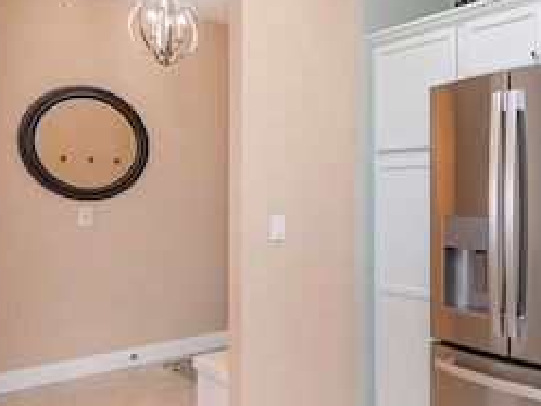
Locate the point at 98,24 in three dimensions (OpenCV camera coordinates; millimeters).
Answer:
(-1160, -1304, 4548)

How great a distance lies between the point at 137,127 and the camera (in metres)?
4.70

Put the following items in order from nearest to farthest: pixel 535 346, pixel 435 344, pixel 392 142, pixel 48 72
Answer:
pixel 535 346, pixel 435 344, pixel 392 142, pixel 48 72

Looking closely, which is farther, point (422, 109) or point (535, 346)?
point (422, 109)

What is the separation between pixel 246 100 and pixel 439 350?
1.39 metres

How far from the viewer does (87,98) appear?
4514 millimetres

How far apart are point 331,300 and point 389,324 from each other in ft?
1.07

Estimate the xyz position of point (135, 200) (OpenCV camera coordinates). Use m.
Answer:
(-0.94, -0.03, 4.76)

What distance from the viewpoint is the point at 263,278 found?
2733 millimetres

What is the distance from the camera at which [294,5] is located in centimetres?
279

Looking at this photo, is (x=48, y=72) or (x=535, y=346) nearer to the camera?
(x=535, y=346)

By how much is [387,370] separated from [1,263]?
2692 mm

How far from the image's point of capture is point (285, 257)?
9.19 feet

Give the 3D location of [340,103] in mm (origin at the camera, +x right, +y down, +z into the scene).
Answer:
(378, -524, 2961)

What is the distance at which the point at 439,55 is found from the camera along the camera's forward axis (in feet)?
8.41

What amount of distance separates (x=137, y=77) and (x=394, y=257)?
8.91 feet

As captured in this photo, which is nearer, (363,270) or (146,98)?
(363,270)

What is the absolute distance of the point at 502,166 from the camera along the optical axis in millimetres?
1934

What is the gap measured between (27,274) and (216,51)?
2.17 m

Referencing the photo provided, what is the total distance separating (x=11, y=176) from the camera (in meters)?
4.33

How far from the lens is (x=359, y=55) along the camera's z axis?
3.00 m

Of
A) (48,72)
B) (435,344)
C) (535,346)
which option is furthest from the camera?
(48,72)

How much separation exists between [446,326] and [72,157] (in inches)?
124
